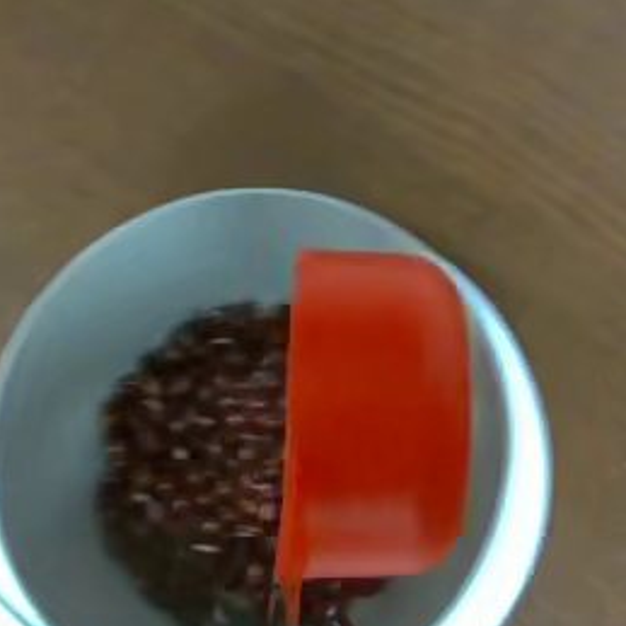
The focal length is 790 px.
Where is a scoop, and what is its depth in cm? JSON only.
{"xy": [380, 426], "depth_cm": 10.0}
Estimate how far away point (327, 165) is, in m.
0.289
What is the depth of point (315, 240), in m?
0.198
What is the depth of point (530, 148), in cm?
28.3
